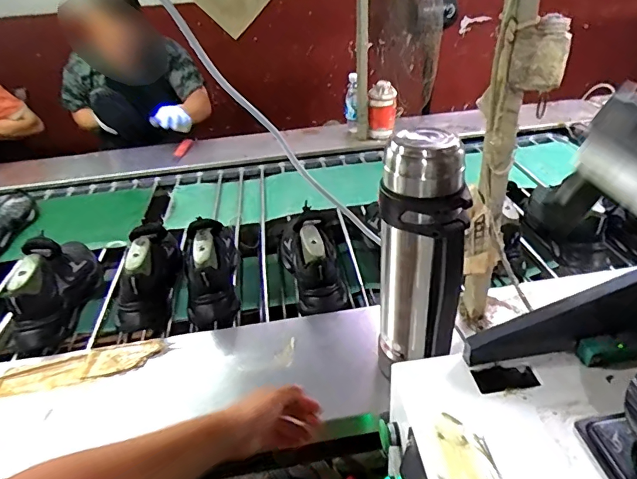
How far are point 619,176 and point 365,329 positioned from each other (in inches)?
20.70

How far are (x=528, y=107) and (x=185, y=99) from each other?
1.43 m

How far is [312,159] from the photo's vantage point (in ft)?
5.04

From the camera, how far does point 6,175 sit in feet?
4.88

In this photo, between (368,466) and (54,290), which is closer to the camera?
(54,290)

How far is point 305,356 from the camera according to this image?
0.81 m

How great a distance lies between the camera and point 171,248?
103.4cm

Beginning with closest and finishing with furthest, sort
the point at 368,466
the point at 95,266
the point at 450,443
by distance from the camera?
the point at 450,443, the point at 95,266, the point at 368,466

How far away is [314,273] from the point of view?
90.6 centimetres

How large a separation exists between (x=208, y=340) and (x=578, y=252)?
2.624ft

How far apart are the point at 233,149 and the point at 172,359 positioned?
857 mm

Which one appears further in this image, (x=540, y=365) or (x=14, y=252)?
(x=14, y=252)

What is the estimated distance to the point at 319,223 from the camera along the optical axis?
3.220 feet

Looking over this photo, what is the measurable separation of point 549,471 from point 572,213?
66.1 centimetres

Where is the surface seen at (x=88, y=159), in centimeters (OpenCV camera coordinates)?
(-74.5, -25.9, 150.3)

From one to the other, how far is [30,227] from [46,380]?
1.931 feet

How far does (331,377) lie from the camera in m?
0.77

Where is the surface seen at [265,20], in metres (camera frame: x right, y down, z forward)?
(-0.255, -1.046, 2.191)

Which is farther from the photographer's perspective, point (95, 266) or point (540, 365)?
point (95, 266)

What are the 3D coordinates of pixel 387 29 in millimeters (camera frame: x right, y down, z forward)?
(318, -962, 2087)

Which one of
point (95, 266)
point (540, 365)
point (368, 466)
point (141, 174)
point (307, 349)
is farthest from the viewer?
point (141, 174)

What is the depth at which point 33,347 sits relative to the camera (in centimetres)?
89.9

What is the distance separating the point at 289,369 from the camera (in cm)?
79.7
